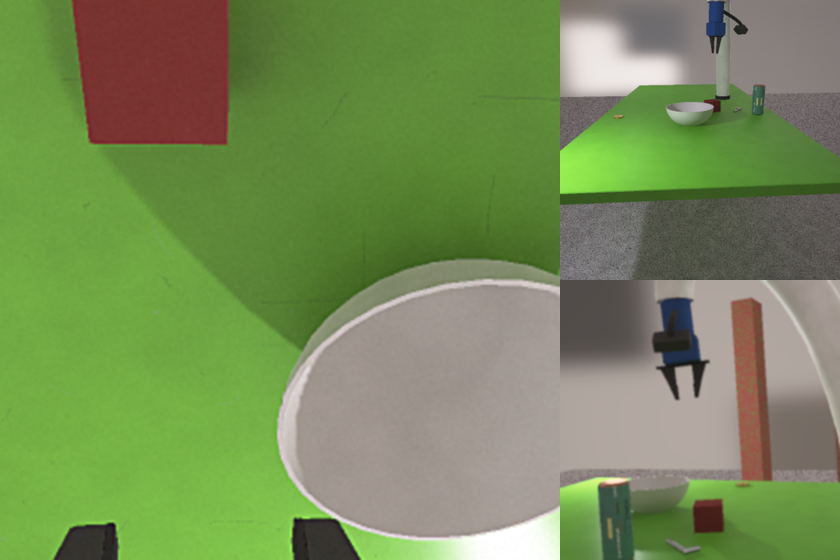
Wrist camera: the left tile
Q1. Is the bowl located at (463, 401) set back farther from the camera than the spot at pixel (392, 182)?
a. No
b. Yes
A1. b. Yes

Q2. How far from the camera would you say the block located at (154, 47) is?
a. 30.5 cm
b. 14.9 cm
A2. a. 30.5 cm

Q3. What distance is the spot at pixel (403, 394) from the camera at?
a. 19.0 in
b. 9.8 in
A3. a. 19.0 in

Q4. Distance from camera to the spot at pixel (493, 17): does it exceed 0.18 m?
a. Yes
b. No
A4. a. Yes

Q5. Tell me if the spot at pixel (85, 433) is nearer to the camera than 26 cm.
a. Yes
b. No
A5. b. No

